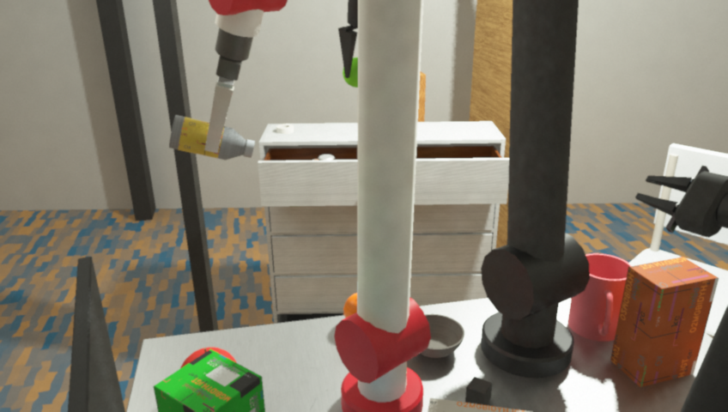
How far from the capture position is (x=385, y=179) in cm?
65.5

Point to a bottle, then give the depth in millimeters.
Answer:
(197,139), 974 millimeters

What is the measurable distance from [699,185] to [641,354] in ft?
1.005

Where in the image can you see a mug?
[599, 299]

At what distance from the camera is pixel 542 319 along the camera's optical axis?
86.8cm

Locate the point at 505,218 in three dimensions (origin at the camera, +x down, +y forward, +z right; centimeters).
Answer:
(5.6, 268.2, 64.1)

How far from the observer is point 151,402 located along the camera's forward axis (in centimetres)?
83.7

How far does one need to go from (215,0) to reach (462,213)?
1409mm

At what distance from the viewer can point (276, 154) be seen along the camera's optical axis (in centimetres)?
208.5

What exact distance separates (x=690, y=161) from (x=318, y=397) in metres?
1.637

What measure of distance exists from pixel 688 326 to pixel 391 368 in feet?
1.433

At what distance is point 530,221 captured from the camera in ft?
2.685

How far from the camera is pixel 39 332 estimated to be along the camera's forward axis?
246.8 cm

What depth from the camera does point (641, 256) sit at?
81.66 inches

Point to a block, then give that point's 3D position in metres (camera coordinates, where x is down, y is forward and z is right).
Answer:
[478,391], at (0.256, 0.813, 0.158)

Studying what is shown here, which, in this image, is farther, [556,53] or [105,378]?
[556,53]

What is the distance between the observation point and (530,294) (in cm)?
81.6

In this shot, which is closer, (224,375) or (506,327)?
(224,375)

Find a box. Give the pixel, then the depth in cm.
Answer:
(663, 320), 81.6 cm

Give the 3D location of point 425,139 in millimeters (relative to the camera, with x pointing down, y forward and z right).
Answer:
(-227, 2014, 209)

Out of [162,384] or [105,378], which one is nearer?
[105,378]
